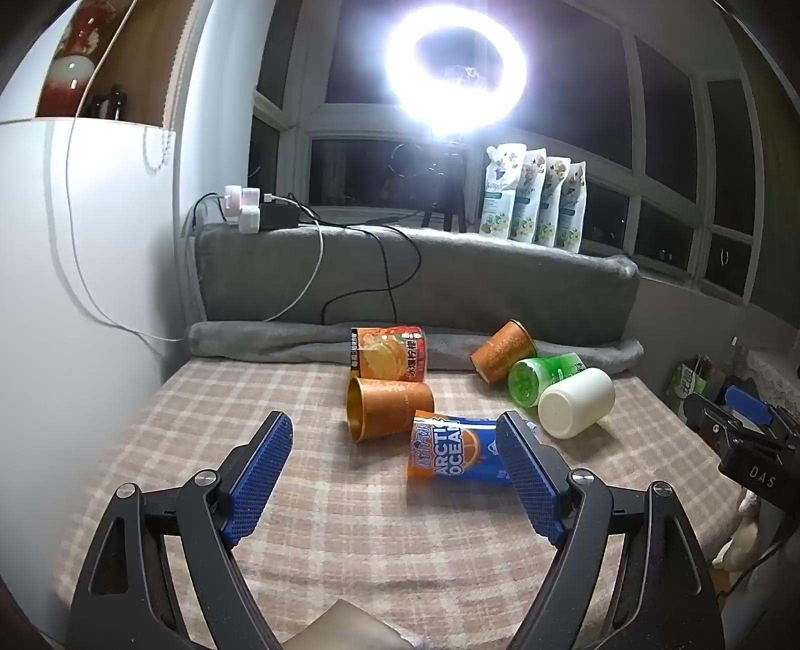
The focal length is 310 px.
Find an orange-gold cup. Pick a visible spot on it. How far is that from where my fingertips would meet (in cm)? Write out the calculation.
Where the fingertips would meet: at (393, 413), depth ~ 13.1 cm
Orange-gold cup: at (381, 409), depth ~ 30.0 cm
Ahead = object depth - fingertip depth = 30.0 - 13.1 = 16.9 cm
Right of the fingertips ~ -1.2 cm
Down from the fingertips ~ 4.2 cm
Straight-line distance = sqrt(ahead**2 + right**2 + down**2) = sqrt(16.9**2 + (-1.2)**2 + 4.2**2) = 17.5 cm
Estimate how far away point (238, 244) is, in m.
0.438
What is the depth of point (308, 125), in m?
0.966
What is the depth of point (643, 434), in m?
0.322
